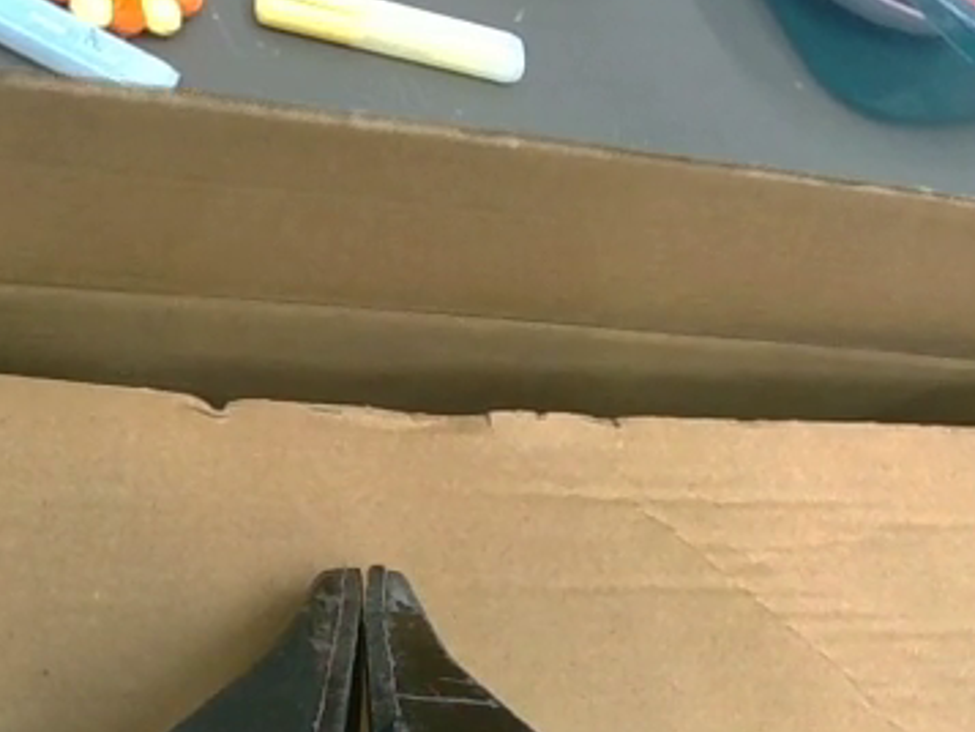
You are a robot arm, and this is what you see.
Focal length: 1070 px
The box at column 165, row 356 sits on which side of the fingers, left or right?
Left.

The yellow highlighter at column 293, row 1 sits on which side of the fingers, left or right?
Left.

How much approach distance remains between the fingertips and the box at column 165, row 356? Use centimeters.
4.6 cm.

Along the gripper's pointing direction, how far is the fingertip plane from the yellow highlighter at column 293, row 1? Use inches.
13.2 in.

